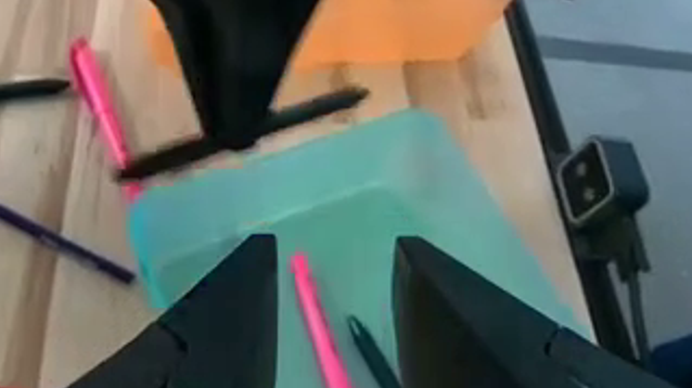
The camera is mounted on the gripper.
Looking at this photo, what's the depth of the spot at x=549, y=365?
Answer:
approx. 70 millimetres
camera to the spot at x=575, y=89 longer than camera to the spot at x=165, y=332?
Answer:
yes
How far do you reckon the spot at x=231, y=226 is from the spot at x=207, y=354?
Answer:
approx. 345 millimetres
